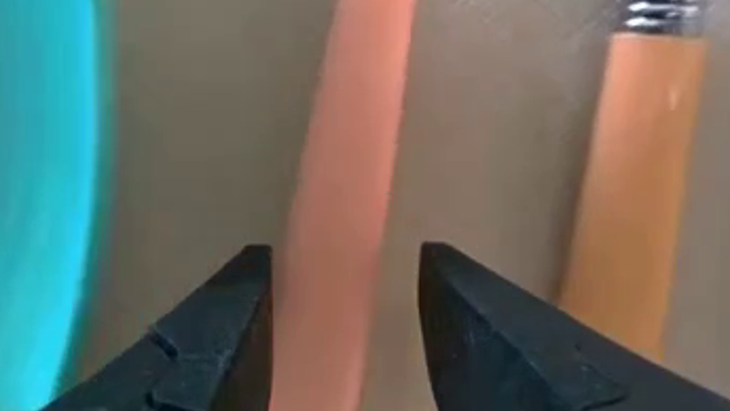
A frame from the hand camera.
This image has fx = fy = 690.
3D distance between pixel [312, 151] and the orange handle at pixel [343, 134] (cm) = 0.6
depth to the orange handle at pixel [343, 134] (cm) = 11.3
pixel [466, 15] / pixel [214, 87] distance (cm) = 4.4
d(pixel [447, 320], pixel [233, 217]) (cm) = 4.6
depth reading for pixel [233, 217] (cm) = 12.1
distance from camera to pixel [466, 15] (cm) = 11.4
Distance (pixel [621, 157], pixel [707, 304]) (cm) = 3.2
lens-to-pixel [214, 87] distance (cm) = 11.6
